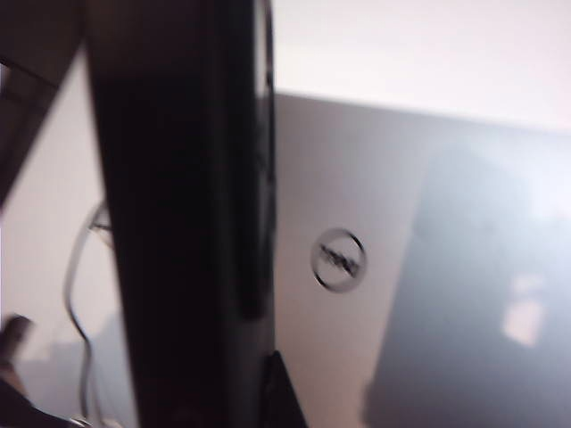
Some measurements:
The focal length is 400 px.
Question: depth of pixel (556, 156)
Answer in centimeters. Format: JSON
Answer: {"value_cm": 21.6}

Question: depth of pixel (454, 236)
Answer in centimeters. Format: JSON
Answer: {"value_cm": 23.4}

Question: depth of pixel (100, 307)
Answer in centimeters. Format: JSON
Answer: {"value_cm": 45.6}

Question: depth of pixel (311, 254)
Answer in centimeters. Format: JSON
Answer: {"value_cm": 28.9}

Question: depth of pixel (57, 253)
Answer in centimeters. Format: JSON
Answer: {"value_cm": 55.4}

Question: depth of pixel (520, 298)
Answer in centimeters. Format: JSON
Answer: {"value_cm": 20.7}

